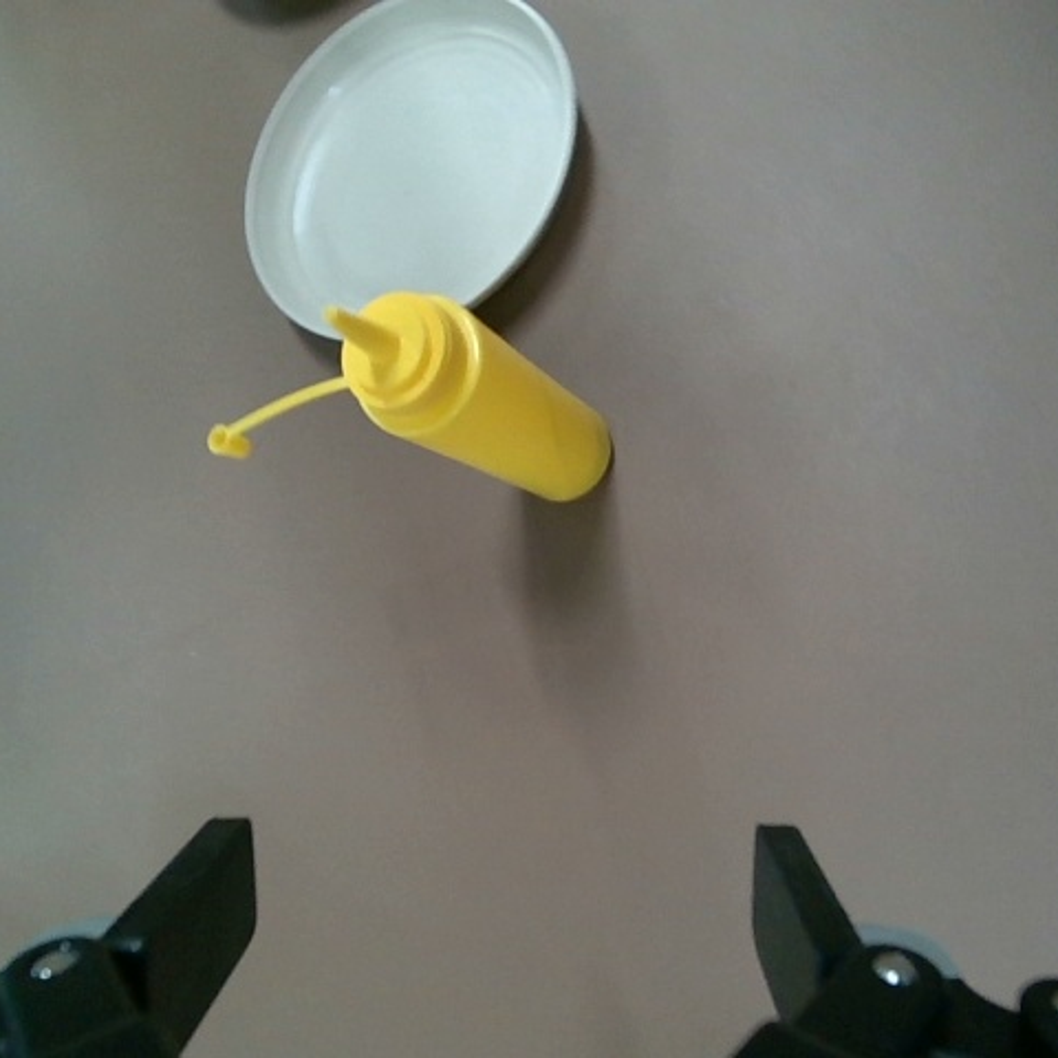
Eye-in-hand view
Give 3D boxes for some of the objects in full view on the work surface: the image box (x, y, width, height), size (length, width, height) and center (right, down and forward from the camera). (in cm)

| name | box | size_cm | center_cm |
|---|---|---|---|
| yellow squeeze bottle | [209, 293, 404, 207] | [11.2, 4.2, 15.2] | [-3.8, -3.0, 33.8] |

